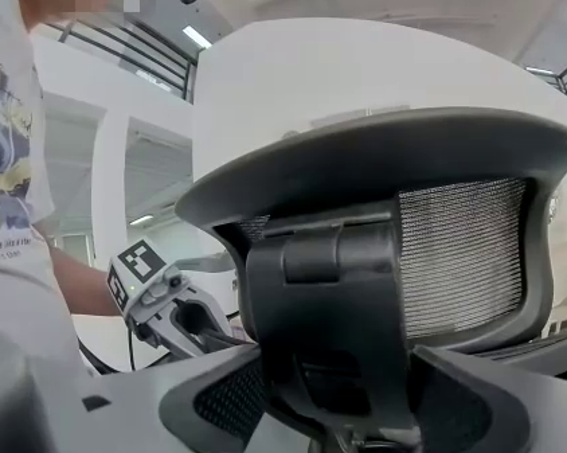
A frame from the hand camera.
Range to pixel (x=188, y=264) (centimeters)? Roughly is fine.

139 centimeters

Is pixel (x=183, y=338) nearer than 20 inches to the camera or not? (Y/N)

Y

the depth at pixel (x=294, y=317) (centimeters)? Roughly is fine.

9 centimeters

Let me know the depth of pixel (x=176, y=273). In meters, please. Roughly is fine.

0.30 meters

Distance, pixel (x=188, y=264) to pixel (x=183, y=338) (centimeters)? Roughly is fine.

125 centimeters

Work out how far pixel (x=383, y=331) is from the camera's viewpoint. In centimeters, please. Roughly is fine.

7 centimeters

